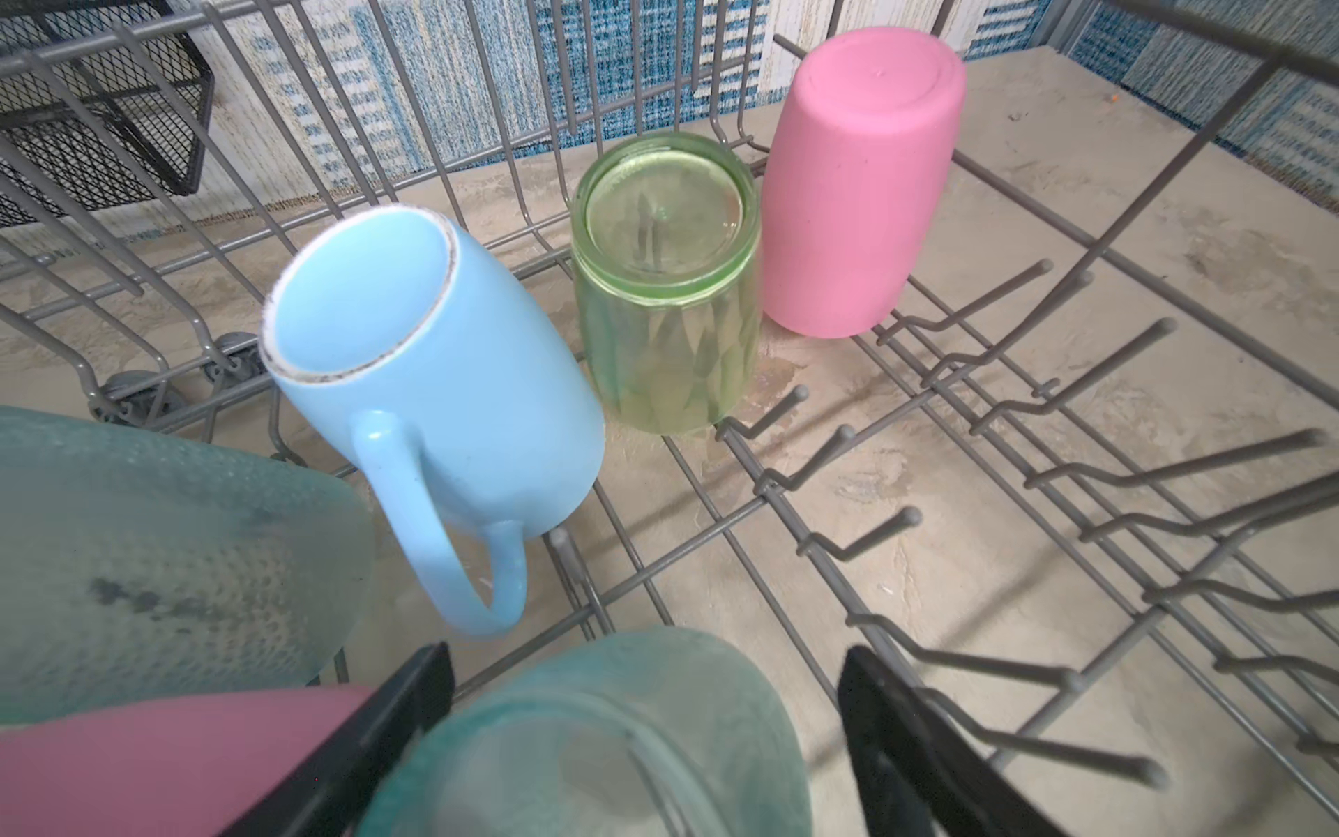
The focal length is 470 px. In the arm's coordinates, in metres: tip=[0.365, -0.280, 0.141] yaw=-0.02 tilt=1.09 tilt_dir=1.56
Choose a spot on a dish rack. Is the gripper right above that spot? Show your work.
Dish rack: pixel (137, 399)
Spot straight below the gripper: (641, 720)
Offset right in the picture ~ -0.272 m
Offset up in the picture ~ 0.139 m
Picture right, in the arm's axes = (cos(yaw), sin(yaw)) = (cos(-0.02), sin(-0.02)) = (1.000, -0.020)
Picture up, in the arm's axes = (-sin(yaw), cos(yaw)) = (0.020, 1.000)
Move = offset right * picture right + offset up * picture up = -0.272 * (1.000, -0.020) + 0.139 * (0.020, 1.000) = (-0.269, 0.144) m
Target = tip + move = (0.365, -0.280) + (-0.269, 0.144) = (0.096, -0.136) m
Distance to move = sqrt((-0.269)**2 + 0.144**2) = 0.305 m
Lined up (within 0.02 m)? 0.305 >= 0.02, so no
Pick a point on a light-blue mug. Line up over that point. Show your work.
Light-blue mug: pixel (425, 364)
Spot straight below the gripper: (641, 720)
Offset right in the picture ~ -0.051 m
Offset up in the picture ~ 0.062 m
Picture right, in the arm's axes = (cos(yaw), sin(yaw)) = (cos(-0.02), sin(-0.02)) = (1.000, -0.020)
Picture up, in the arm's axes = (-sin(yaw), cos(yaw)) = (0.020, 1.000)
Move = offset right * picture right + offset up * picture up = -0.051 * (1.000, -0.020) + 0.062 * (0.020, 1.000) = (-0.050, 0.063) m
Target = tip + move = (0.365, -0.280) + (-0.050, 0.063) = (0.315, -0.217) m
Distance to move = sqrt((-0.050)**2 + 0.063**2) = 0.080 m
Already lined up (within 0.02 m)? 0.080 >= 0.02, so no
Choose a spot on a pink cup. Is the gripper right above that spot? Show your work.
Pink cup: pixel (867, 129)
Spot straight below the gripper: (641, 720)
Offset right in the picture ~ 0.080 m
Offset up in the picture ~ 0.152 m
Picture right, in the arm's axes = (cos(yaw), sin(yaw)) = (cos(-0.02), sin(-0.02)) = (1.000, -0.020)
Picture up, in the arm's axes = (-sin(yaw), cos(yaw)) = (0.020, 1.000)
Move = offset right * picture right + offset up * picture up = 0.080 * (1.000, -0.020) + 0.152 * (0.020, 1.000) = (0.083, 0.150) m
Target = tip + move = (0.365, -0.280) + (0.083, 0.150) = (0.448, -0.130) m
Distance to move = sqrt(0.083**2 + 0.150**2) = 0.171 m
Lined up (within 0.02 m)? 0.171 >= 0.02, so no
